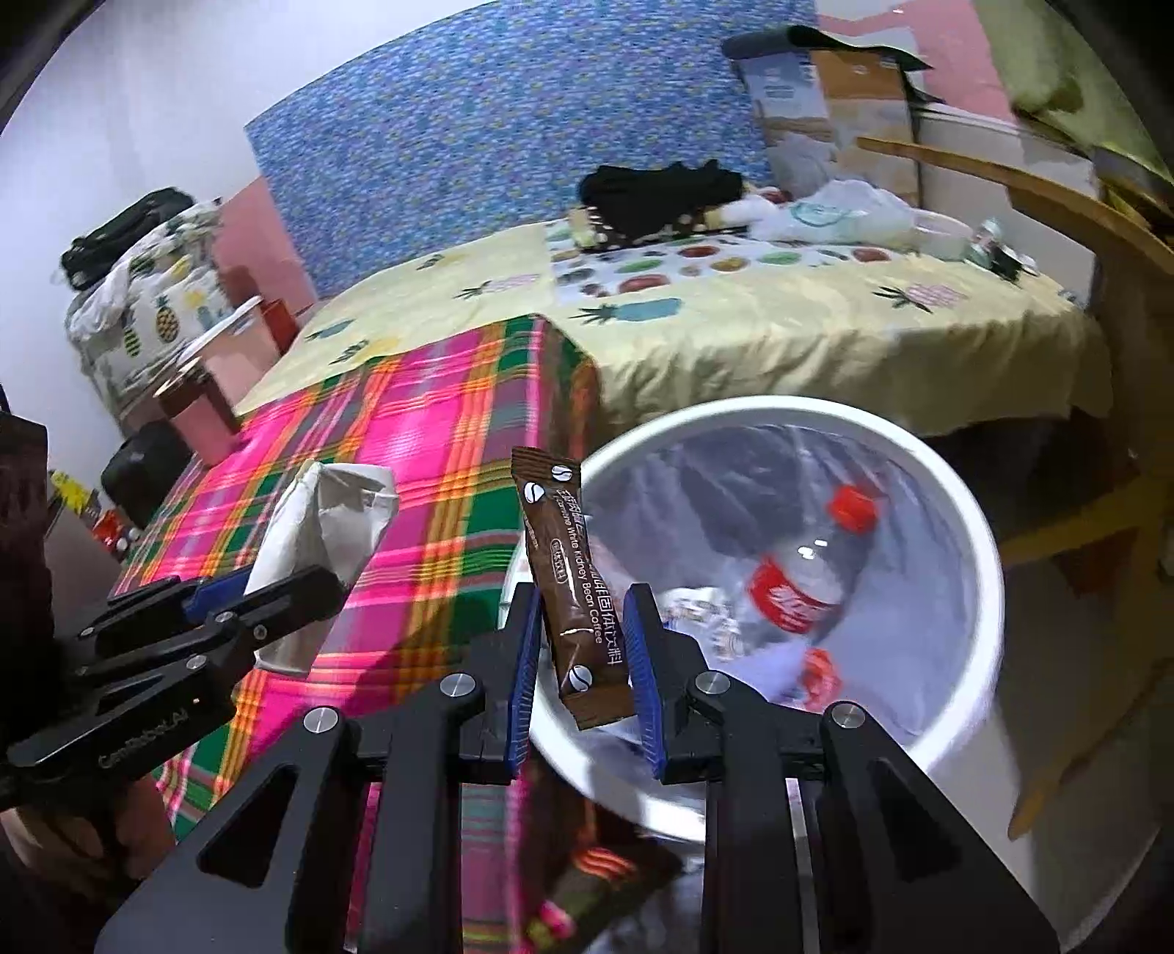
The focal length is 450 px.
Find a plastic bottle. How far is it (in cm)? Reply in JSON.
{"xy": [808, 580], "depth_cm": 24.4}
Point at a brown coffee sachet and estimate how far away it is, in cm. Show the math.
Position in the image: (577, 580)
Endpoints: (540, 591), (601, 577)
Apparent size = sqrt((601 - 540)^2 + (591 - 577)^2) = 63 px
Real size ≈ 1.7 cm
Depth = focal length * real size / apparent size = 450 * 1.7 / 63 = 12.1 cm
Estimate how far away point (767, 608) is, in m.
0.256
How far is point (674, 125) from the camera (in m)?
1.018
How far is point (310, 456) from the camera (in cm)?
40.3
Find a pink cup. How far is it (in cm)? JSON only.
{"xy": [206, 412], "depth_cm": 43.4}
